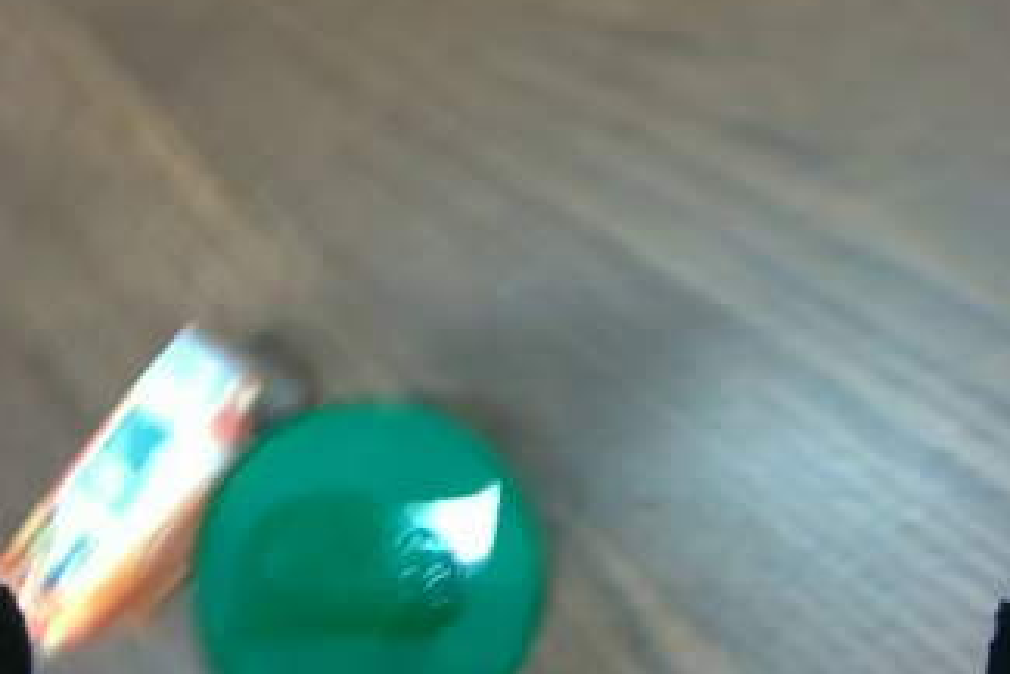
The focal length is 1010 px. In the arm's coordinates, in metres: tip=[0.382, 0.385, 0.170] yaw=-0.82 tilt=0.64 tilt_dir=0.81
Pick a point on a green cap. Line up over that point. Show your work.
Green cap: pixel (368, 597)
Going straight down, the gripper lands at: (534, 560)
Gap right in the image ≈ -0.030 m
Gap up in the image ≈ -0.007 m
Image right, in the arm's axes = (cos(yaw), sin(yaw)) = (cos(-0.82), sin(-0.82)) = (0.682, -0.731)
Image up, in the arm's axes = (-sin(yaw), cos(yaw)) = (0.731, 0.682)
Move = gap right × image right + gap up × image up = -0.030 × (0.682, -0.731) + (-0.007) × (0.731, 0.682) = (-0.026, 0.017) m
New position = tip + move = (0.382, 0.385) + (-0.026, 0.017) = (0.356, 0.402) m
Distance to move = √((-0.026)² + 0.017²) = 0.031 m
Already lined up (within 0.02 m)? 0.031 ≥ 0.02, so no
